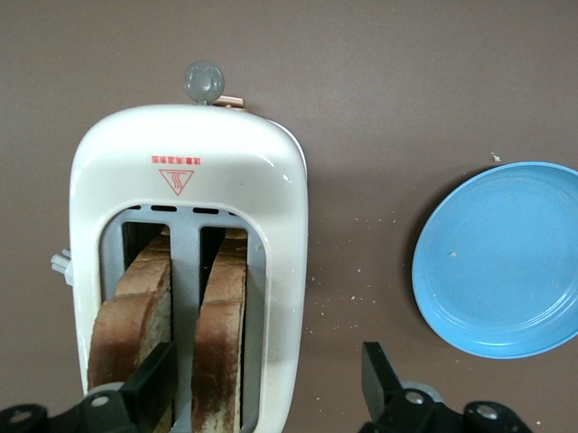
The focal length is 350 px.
Operator: Does the camera see point (163, 180) from a shorter distance than point (454, 37)? (yes/no)
Robot: Yes.
Operator: Tell me how far into the scene point (552, 345) sits, measured from the camera. Give it in centimetres. Number only.
Robot: 34.7
Operator: Please determine how far apart point (163, 180) and point (508, 185) are. Give it in centimetres. Number only.
Robot: 30.8
Operator: How far does the camera sit from point (248, 82) (centimetres)? Number only.
Robot: 31.7
Operator: What's the distance from my viewpoint to point (508, 185) (centimetres)? Number only.
Robot: 32.6
Operator: Estimate how far from the lens point (481, 56) is. Give it in centimetres. Number only.
Robot: 31.3
Operator: Guess how far point (457, 79) is from the lens. Give it in centimetres. Number only.
Robot: 31.8
